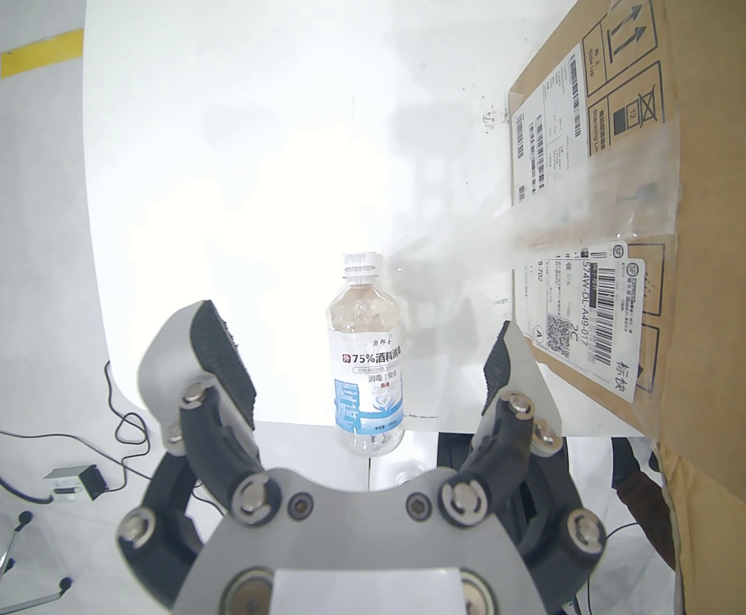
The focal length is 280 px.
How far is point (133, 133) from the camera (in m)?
0.26
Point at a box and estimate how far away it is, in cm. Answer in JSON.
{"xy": [627, 108], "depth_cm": 10.9}
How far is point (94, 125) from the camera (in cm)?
26.3
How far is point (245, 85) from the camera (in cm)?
24.9
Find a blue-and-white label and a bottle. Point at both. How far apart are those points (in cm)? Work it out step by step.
Blue-and-white label: pixel (366, 370), depth ≈ 23.0 cm
Bottle: pixel (363, 317), depth ≈ 22.8 cm
Offset across the image ≈ 4.4 cm
Depth offset = 23.0 - 22.8 = 0.2 cm
Distance = √(offset across the image² + depth offset²) = √(4.4² + 0.2²) = 4.4 cm
